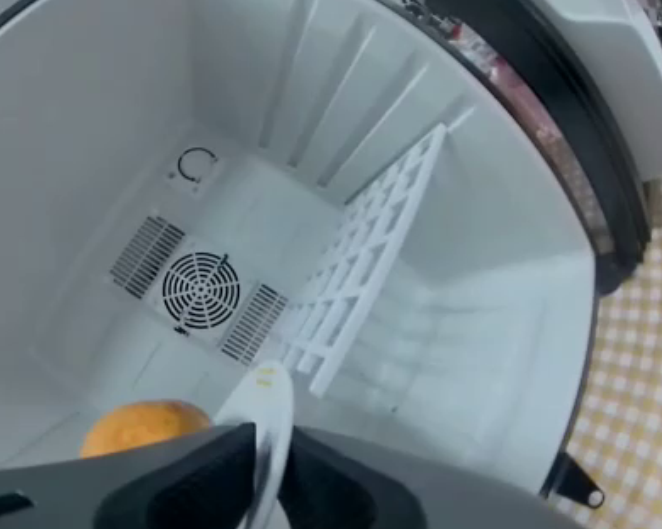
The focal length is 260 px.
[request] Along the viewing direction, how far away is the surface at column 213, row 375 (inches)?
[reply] approx. 8.9 in
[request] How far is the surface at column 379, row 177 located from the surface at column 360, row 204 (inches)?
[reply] approx. 1.2 in
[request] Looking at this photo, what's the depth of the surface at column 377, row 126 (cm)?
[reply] approx. 19.9 cm
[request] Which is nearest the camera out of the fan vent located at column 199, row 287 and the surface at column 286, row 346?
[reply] the surface at column 286, row 346
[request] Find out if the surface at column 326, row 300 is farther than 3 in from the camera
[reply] yes
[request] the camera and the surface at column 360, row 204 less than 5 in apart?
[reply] no
